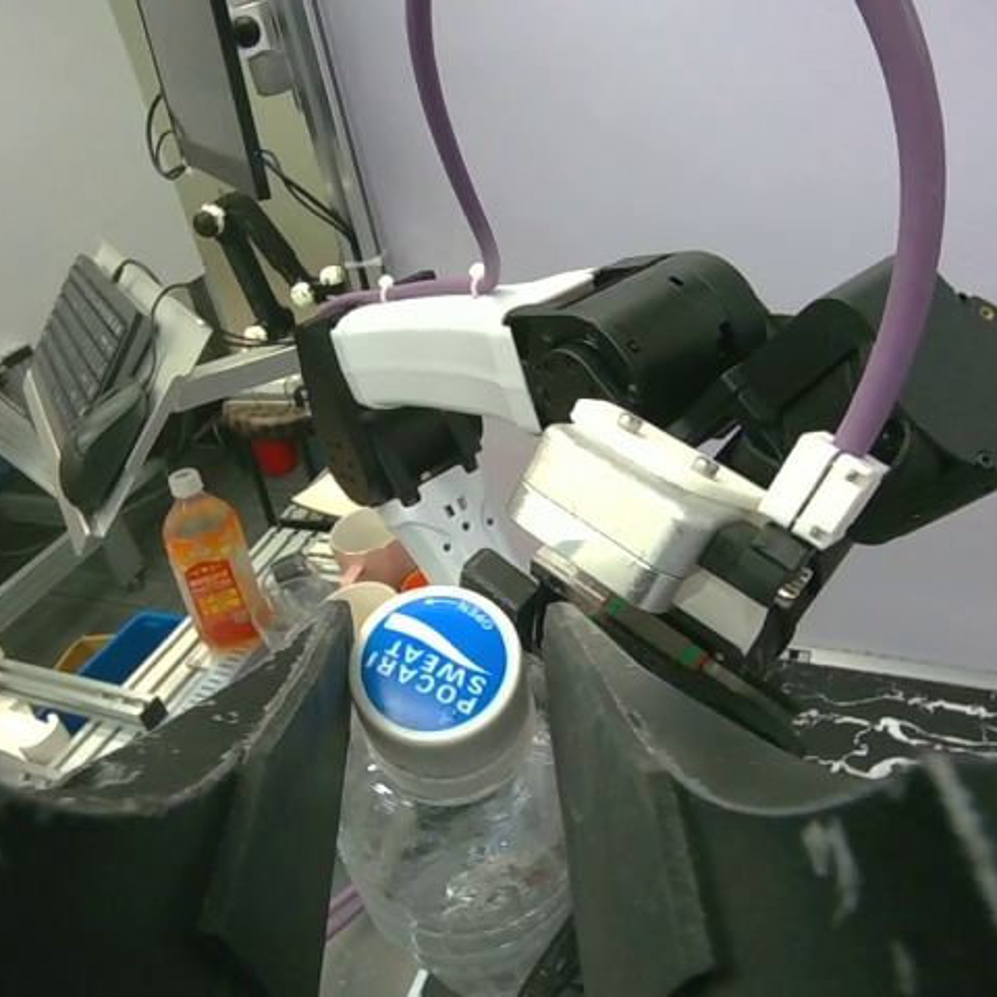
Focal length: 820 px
[request] Is a small rightward camera yaw a good way to centre the bottle located at (204, 530)?
[reply] no
[request] Does the white cap located at (185, 482) appear somewhere other than left of the photo's centre?
[reply] no
[request] From the camera's own point of view, is the white cap located at (185, 482) toward its left or right?
[reply] left
